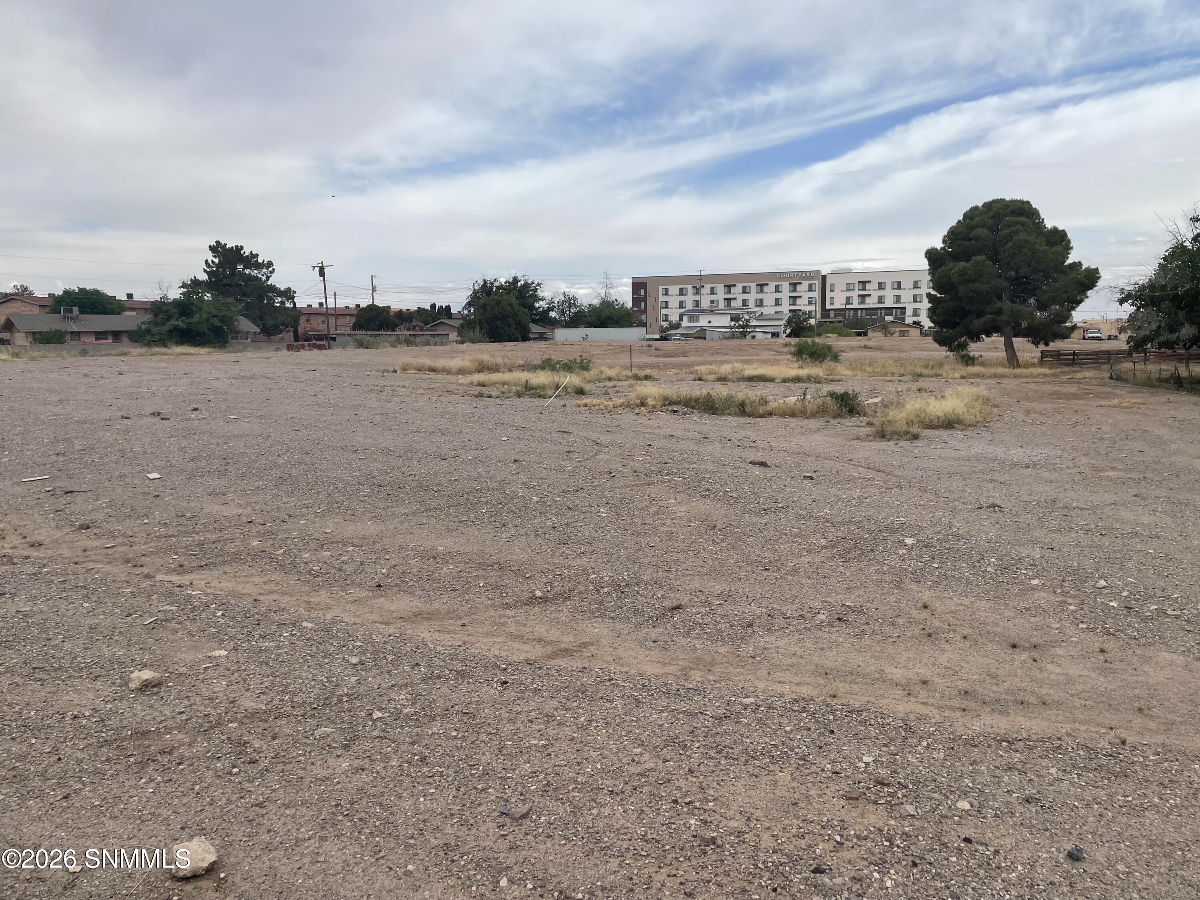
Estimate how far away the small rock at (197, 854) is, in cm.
271.3
